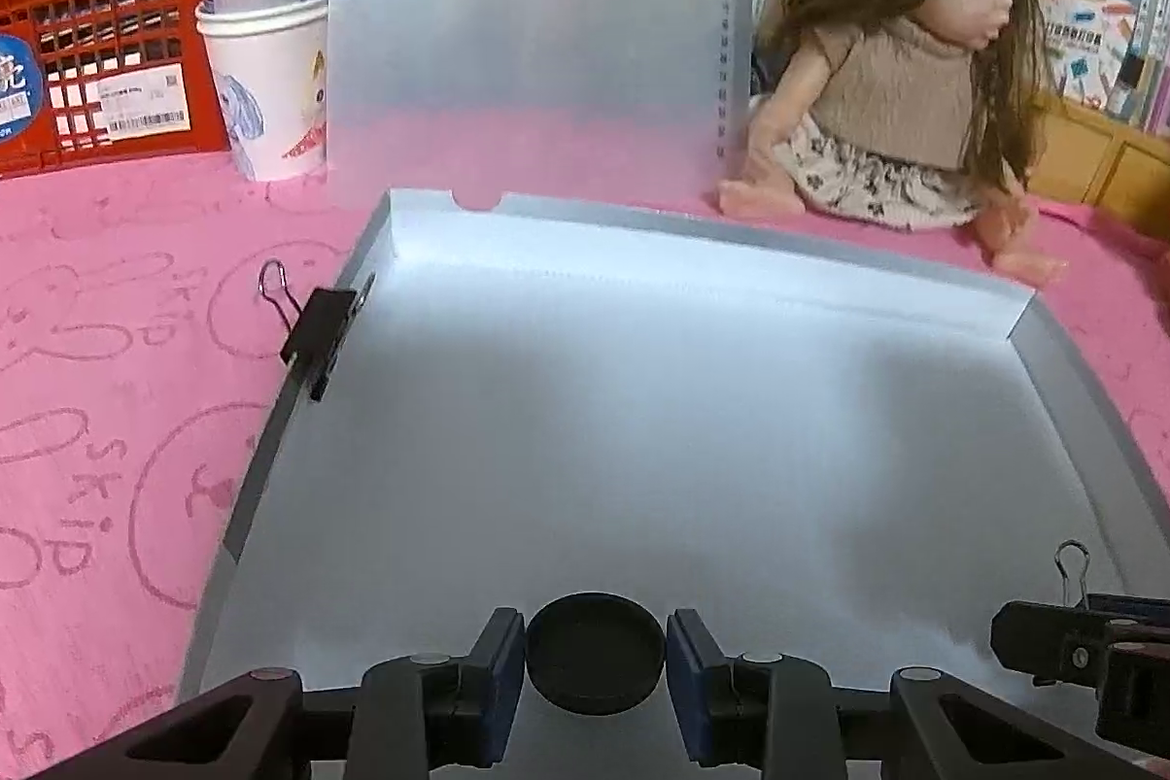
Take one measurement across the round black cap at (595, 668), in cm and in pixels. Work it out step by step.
Real size ≈ 3.0 cm
Endpoints: (595, 593), (595, 716)
Size in the image = 716 - 593 = 123 px
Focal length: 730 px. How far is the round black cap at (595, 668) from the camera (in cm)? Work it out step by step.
Depth = focal length · real size / size in the image = 730 · 3.0 / 123 = 17.8 cm
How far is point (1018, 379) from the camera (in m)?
0.30
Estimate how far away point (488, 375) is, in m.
0.25
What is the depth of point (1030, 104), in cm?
35.0
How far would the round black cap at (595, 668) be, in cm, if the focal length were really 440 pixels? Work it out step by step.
Depth = focal length · real size / size in the image = 440 · 3.0 / 123 = 10.7 cm
